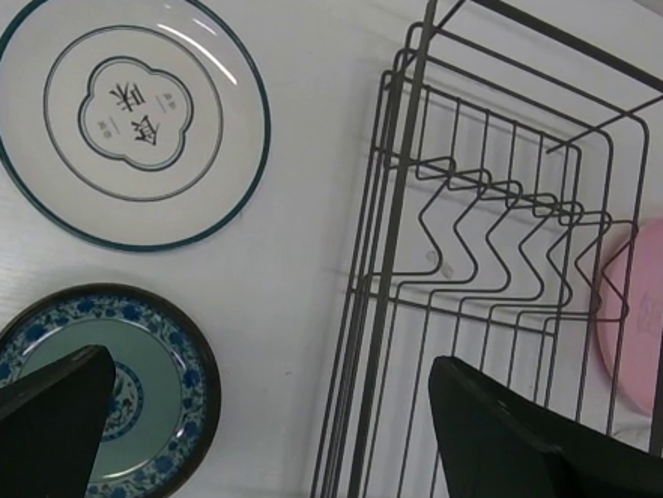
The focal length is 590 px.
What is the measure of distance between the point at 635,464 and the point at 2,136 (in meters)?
0.383

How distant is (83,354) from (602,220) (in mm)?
488

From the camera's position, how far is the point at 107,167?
383 mm

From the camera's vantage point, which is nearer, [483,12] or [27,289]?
[27,289]

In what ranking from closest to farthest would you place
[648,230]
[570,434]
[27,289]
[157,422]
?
[570,434]
[27,289]
[157,422]
[648,230]

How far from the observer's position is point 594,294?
1.832 feet

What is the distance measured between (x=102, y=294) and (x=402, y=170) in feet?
0.666

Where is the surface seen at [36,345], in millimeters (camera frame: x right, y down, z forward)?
(-184, 60, 352)

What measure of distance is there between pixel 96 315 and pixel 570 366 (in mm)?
420

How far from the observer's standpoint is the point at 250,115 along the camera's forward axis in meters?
0.427

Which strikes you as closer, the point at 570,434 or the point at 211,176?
the point at 570,434

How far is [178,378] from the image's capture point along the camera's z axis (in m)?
0.390

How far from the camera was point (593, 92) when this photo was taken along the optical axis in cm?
59.3

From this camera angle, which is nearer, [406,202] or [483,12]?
[406,202]

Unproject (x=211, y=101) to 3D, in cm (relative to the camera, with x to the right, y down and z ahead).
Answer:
(-8.5, -10.3, 41.8)

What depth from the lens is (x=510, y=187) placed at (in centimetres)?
53.8

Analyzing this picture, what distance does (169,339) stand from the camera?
38.8cm

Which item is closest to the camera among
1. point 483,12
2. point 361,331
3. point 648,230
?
point 361,331

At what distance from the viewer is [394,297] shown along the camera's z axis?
0.472 m

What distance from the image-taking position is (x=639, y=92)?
0.622 m

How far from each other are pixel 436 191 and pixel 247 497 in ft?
0.890

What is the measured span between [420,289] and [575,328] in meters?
0.176

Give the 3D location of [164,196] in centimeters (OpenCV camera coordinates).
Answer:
(-11.3, -3.5, 39.8)
